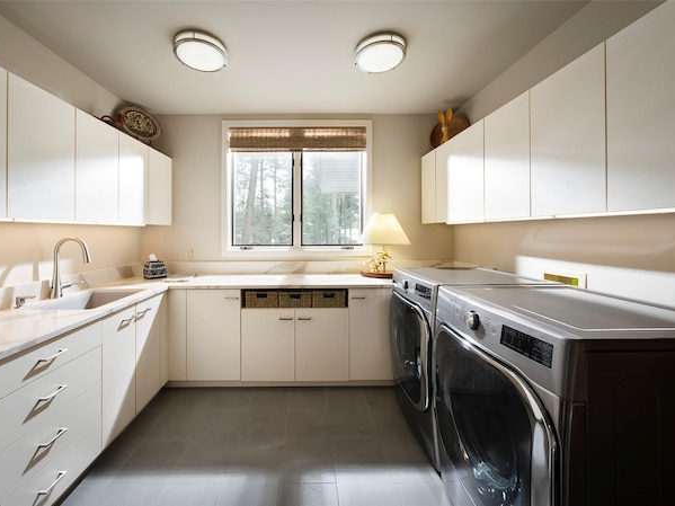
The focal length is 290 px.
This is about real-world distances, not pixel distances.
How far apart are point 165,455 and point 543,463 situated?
1823 millimetres

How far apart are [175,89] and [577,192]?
279cm

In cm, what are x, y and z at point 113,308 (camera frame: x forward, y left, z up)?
(156, 124, -30)

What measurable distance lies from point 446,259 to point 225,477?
2.50m

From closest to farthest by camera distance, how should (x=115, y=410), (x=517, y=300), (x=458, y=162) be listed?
1. (x=517, y=300)
2. (x=115, y=410)
3. (x=458, y=162)

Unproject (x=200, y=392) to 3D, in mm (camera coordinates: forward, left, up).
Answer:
(2244, 1080, -1093)

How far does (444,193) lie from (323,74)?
1.31 metres

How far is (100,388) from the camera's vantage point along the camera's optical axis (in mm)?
1460

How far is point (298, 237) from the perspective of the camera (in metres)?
2.95

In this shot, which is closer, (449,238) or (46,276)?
(46,276)

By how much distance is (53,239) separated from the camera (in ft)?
6.11

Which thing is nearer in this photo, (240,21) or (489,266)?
(240,21)

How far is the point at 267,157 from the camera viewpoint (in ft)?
9.67

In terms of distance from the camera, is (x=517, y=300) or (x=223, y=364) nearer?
(x=517, y=300)

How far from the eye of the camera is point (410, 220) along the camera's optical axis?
2.95 meters

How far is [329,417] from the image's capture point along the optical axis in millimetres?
1970

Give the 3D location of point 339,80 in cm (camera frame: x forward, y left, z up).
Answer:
(225, -1, 134)

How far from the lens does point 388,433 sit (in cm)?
183

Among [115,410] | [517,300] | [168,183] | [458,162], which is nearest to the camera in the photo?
[517,300]

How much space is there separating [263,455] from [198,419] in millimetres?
592

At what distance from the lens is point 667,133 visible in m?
0.88

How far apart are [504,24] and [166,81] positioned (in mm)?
2346

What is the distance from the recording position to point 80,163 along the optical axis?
1.67 meters
